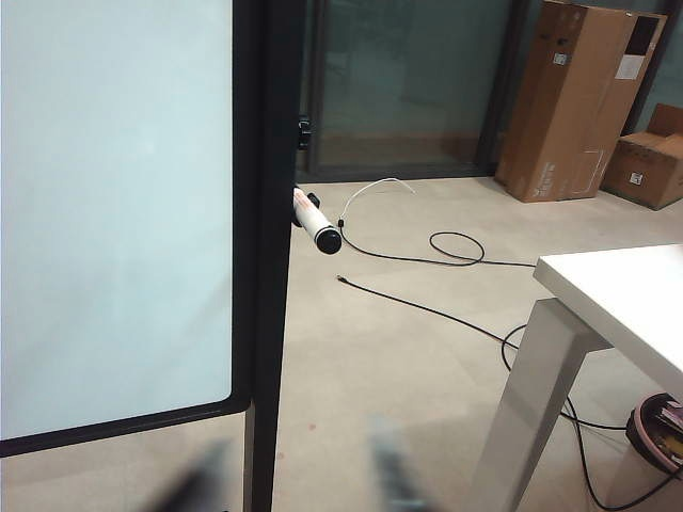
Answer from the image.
Question: At which pixel can you see a whiteboard, and how far away, in centimeters? Don't guess: give can't see it if it isn't shown.
Answer: 117,212, 28.7 centimetres

Question: is point 296,66 more distant from the lens than point 445,481
Answer yes or no.
Answer: no

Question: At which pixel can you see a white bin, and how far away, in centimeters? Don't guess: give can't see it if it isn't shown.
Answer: can't see it

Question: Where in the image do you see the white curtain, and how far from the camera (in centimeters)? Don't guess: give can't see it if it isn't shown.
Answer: can't see it

Question: depth from camera for point 139,437
(in centimeters)
Answer: ~115.4 centimetres

